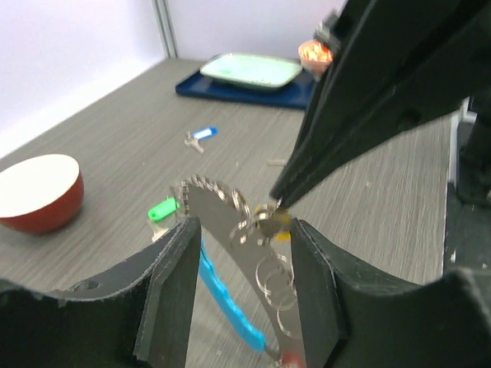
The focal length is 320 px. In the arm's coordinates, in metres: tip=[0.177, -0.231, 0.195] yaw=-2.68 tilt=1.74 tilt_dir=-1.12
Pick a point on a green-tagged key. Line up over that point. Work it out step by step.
Green-tagged key: pixel (161, 211)
Spot straight below the gripper: (257, 294)
Gap right in the picture ≈ -0.134 m
Gap up in the picture ≈ 0.198 m
Picture right, in the arm's axes = (cos(yaw), sin(yaw)) = (cos(-2.68), sin(-2.68)) = (-0.895, -0.445)
Picture up, in the arm's axes = (-sin(yaw), cos(yaw)) = (0.445, -0.895)
Move = gap right × picture right + gap up × picture up = -0.134 × (-0.895, -0.445) + 0.198 × (0.445, -0.895) = (0.208, -0.118) m
Goal = tip + move = (0.177, -0.231) + (0.208, -0.118) = (0.385, -0.349) m
Distance to move = √(0.208² + (-0.118)²) = 0.239 m
Already lined up (within 0.02 m)? 0.239 ≥ 0.02, so no
